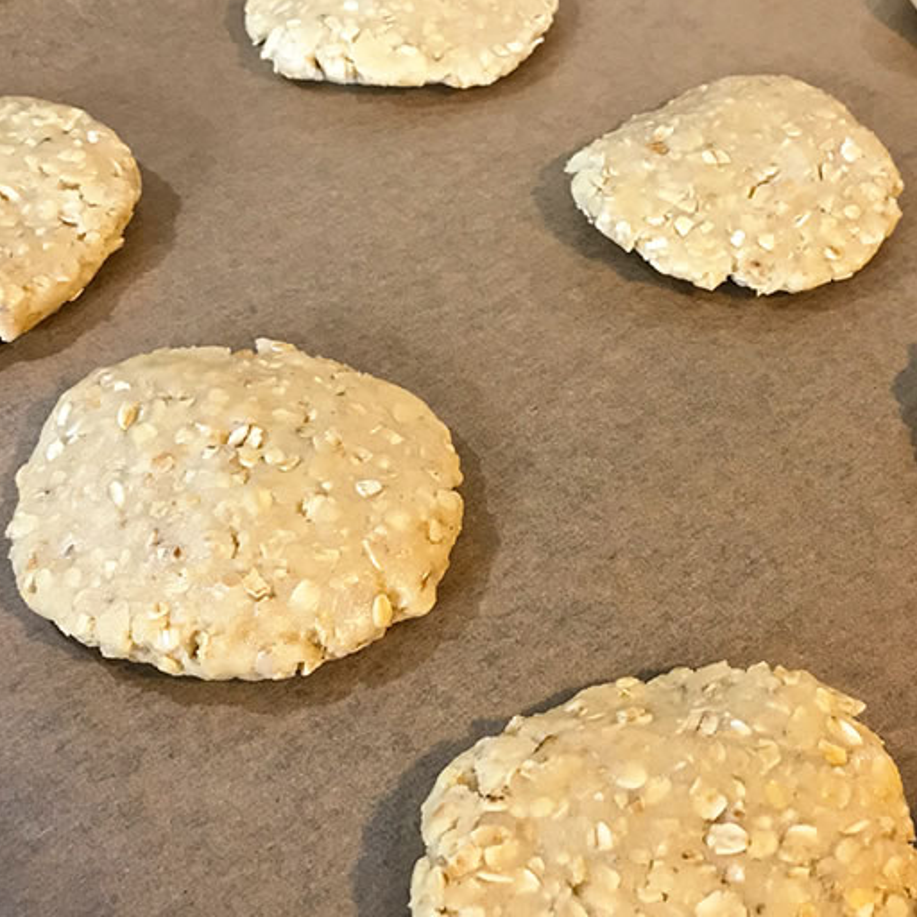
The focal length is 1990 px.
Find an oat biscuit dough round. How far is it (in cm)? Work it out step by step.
Location: (233, 509)
Endpoints: (8, 525), (461, 498)
Size in pixels = √((461 - 8)² + (525 - 498)²) = 454 px
Real size ≈ 7.3 cm
Depth = focal length × real size / size in pixels = 1990 × 7.3 / 454 = 32.0 cm
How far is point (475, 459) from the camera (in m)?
0.345
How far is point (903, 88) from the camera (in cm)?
41.9
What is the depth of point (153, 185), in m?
0.385
